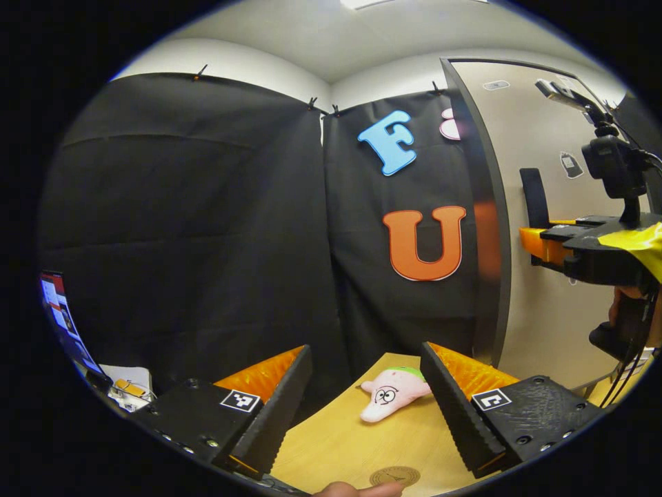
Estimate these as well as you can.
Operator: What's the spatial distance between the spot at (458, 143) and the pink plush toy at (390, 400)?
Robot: About 97.6 centimetres
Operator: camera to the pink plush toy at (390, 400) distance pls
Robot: About 37.5 centimetres
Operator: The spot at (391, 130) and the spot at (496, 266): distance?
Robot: About 82.7 centimetres
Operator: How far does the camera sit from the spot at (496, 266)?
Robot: About 24.5 centimetres
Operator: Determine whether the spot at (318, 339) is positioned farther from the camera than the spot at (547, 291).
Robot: Yep
